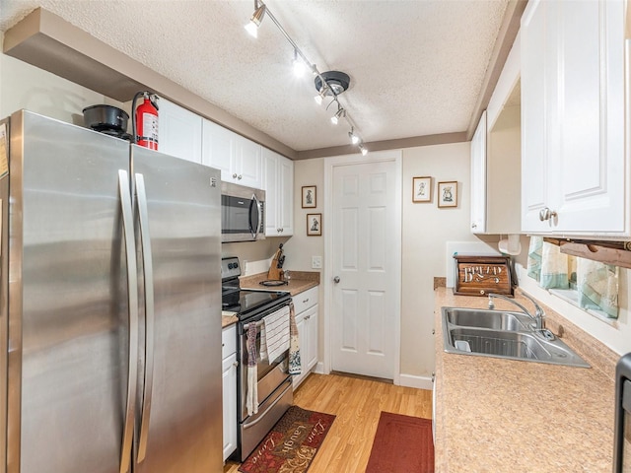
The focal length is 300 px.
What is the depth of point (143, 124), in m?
1.50
